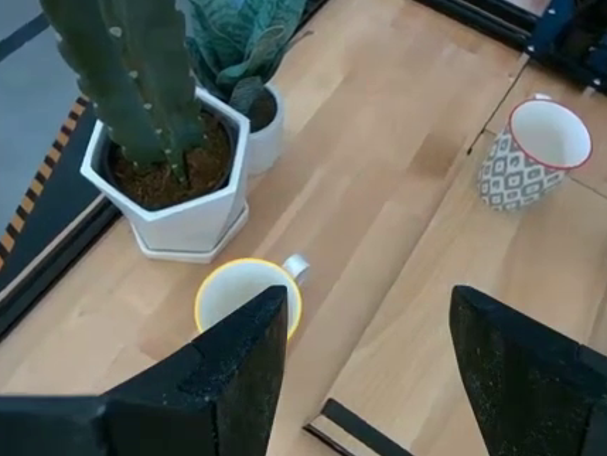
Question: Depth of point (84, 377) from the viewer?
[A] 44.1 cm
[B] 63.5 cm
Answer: A

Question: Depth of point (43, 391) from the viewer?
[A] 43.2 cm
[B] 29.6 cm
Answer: A

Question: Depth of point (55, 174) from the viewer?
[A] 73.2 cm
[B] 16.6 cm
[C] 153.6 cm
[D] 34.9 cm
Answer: C

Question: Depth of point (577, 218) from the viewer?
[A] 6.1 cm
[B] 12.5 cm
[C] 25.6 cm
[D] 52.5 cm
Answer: D

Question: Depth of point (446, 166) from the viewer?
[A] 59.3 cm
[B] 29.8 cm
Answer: A

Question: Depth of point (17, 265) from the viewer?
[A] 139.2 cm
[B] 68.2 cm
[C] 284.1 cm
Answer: A

